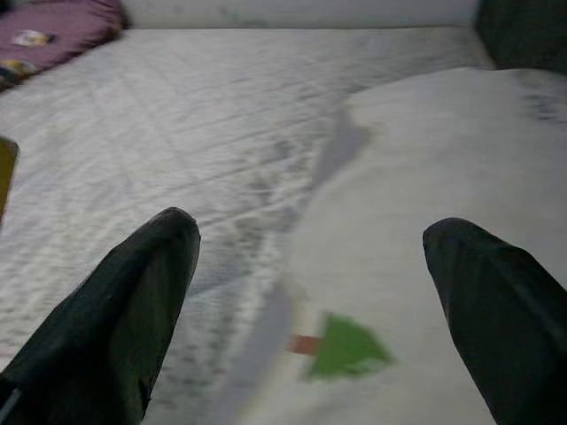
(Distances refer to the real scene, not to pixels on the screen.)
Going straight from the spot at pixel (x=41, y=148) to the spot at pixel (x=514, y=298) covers 32.8 in.
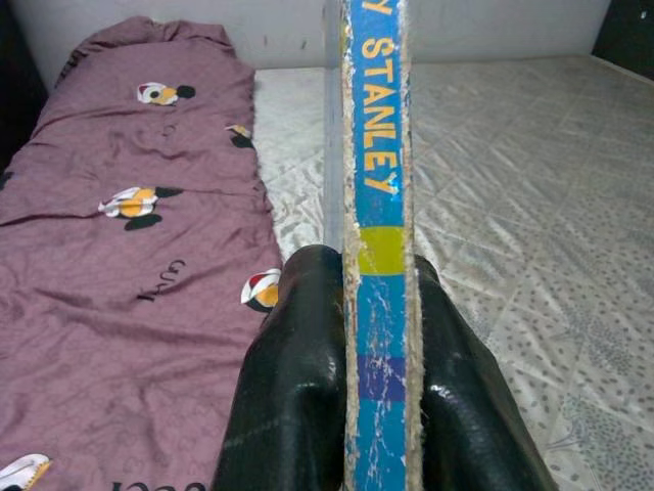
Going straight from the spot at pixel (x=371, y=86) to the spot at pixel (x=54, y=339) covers 22.3 in.
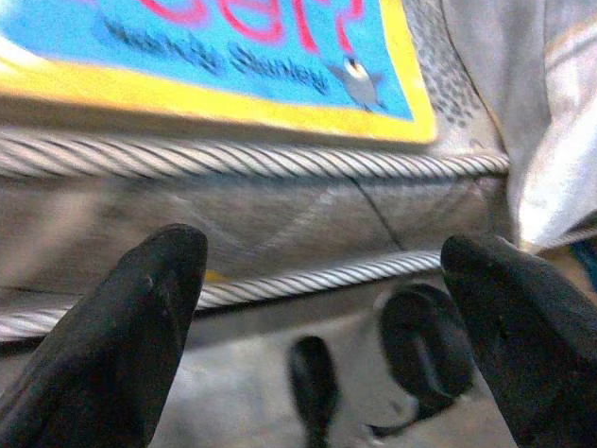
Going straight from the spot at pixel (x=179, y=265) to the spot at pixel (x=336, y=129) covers 3.4 in.
